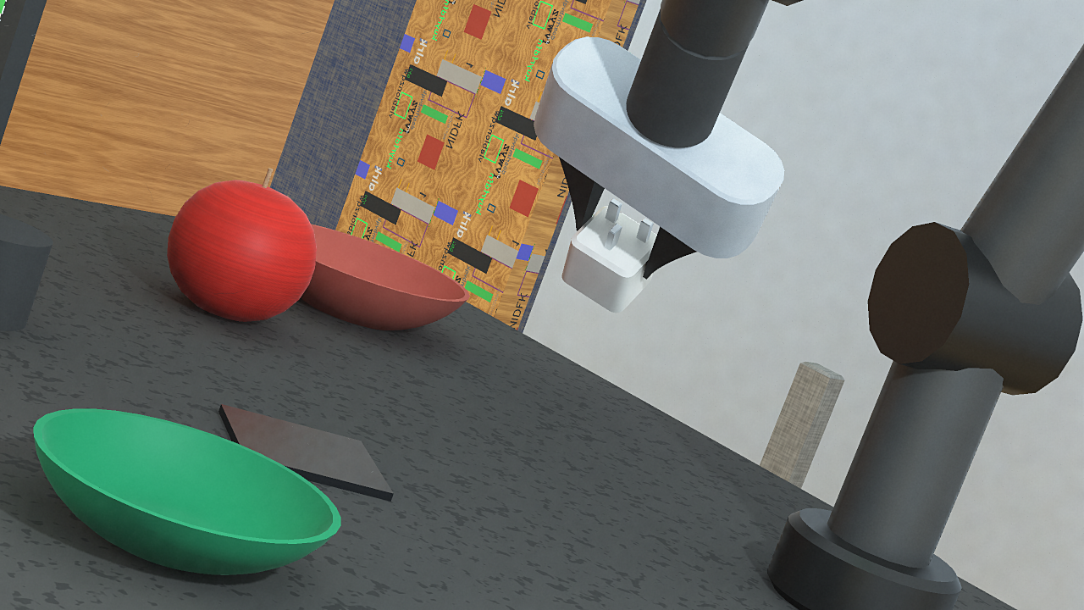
Would you say the tile at (308,451) sits under 54 centimeters away from the camera?

no

which is deeper the plug at (610,257) or the spot at (139,456)

the plug at (610,257)

Estimate the camera's range to the bowl at (181,491). (in centimetres)

about 75.1 centimeters

does the camera sit more than 80 centimeters from the spot at (123,517)

no

Is the spot at (780,198) in excess of 900 centimeters from the lens?

no

distance from camera to the spot at (727,52) in centimetres?

about 102.7 centimeters

If I'm looking through this camera, how far away is the spot at (1008,212) in centimetres?

about 88.8 centimeters

